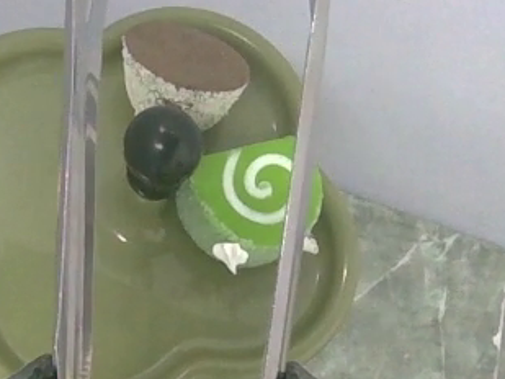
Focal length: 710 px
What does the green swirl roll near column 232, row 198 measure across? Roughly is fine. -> Roughly 5 centimeters.
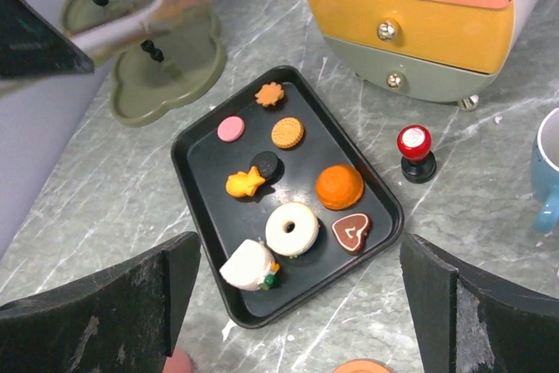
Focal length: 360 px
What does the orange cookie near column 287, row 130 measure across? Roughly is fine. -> Roughly 5 centimeters.
